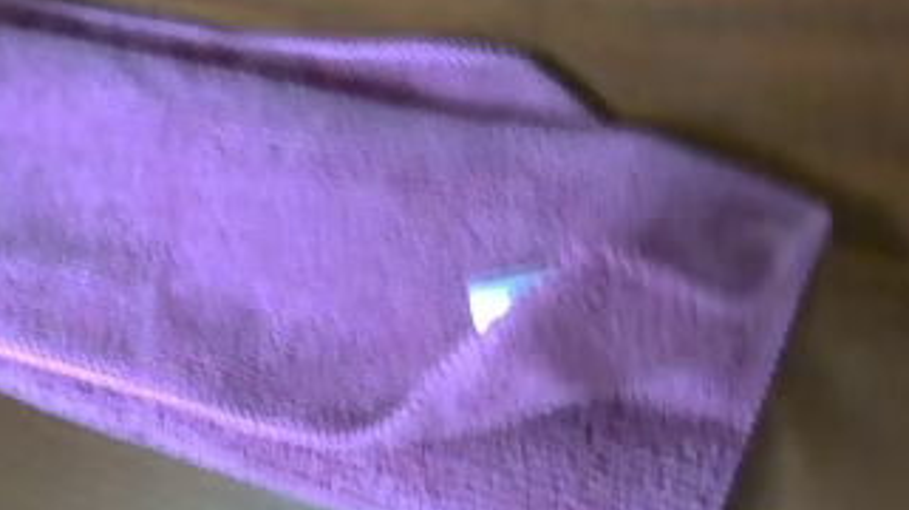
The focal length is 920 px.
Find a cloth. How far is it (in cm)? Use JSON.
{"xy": [168, 219], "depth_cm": 23.4}
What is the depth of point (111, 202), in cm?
23.9
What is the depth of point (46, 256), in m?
0.240
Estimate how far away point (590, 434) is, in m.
0.194
